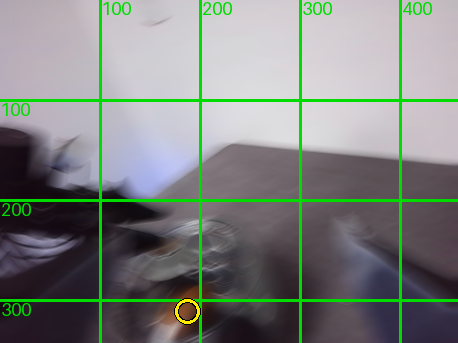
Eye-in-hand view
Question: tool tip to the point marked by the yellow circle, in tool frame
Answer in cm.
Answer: 6.6 to the left, 28.3 down and 24.1 forward

